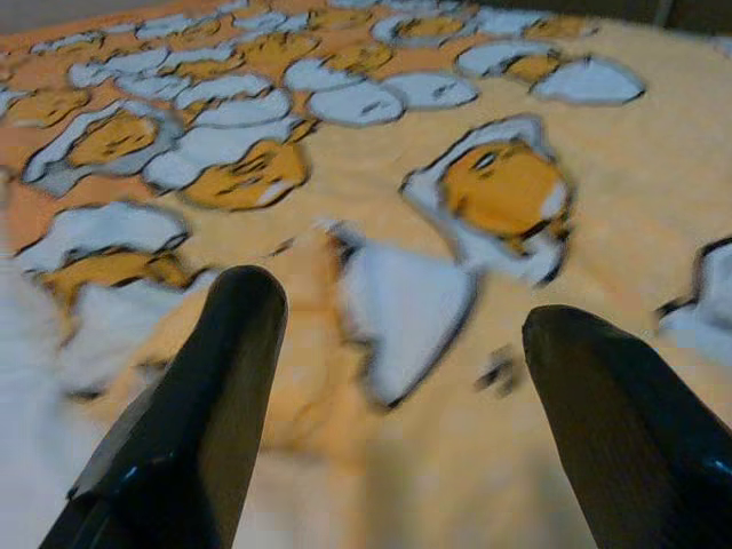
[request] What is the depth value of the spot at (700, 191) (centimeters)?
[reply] 36.9 centimeters.
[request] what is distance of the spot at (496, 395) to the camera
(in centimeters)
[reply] 20.7 centimeters.
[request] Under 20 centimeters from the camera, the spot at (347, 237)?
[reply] No.
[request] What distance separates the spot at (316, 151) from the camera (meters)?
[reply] 0.469 meters.
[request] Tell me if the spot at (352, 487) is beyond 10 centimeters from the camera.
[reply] Yes.
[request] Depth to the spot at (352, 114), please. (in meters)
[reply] 0.528 meters.
